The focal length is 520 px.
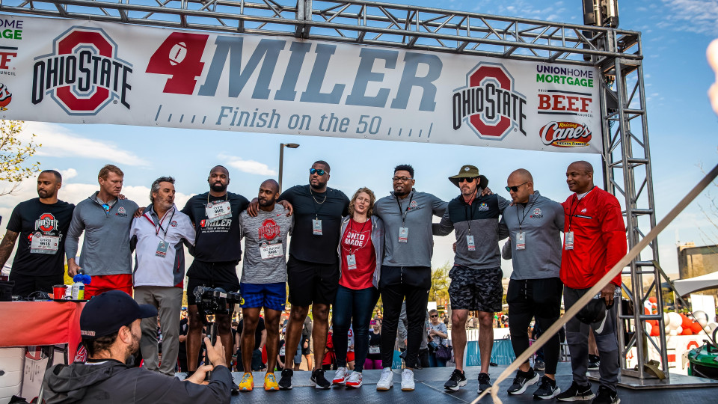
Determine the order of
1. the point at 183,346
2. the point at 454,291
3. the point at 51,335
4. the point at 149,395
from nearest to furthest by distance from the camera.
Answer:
the point at 149,395, the point at 51,335, the point at 454,291, the point at 183,346

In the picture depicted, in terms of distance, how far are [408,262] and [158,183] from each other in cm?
249

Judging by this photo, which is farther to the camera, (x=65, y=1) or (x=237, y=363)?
(x=237, y=363)

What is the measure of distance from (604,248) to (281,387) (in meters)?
3.00

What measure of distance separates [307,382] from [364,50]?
355 centimetres

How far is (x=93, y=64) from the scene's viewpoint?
534cm

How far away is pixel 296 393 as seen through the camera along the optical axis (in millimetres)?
4410

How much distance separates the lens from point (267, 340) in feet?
16.0

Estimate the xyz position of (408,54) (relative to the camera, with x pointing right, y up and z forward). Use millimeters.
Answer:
(561, 1658, 5867)

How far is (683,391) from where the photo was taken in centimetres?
477

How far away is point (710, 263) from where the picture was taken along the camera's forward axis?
2808cm

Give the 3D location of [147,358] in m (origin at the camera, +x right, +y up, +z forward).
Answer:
(-1.88, -1.39, 4.62)

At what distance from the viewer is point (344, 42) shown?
5.71 metres

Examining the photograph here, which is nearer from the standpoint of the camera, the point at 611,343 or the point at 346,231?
the point at 611,343

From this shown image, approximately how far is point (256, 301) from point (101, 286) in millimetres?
1425

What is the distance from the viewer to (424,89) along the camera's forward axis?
5867 mm

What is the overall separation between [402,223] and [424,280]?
0.57 metres

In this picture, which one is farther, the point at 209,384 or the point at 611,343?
the point at 611,343

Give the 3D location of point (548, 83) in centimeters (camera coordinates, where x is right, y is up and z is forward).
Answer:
(225, 141, 618)

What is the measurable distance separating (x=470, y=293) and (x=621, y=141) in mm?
2673

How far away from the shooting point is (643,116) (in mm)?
5828

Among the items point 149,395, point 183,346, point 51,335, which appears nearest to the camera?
point 149,395

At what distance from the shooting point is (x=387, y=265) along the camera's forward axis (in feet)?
16.0
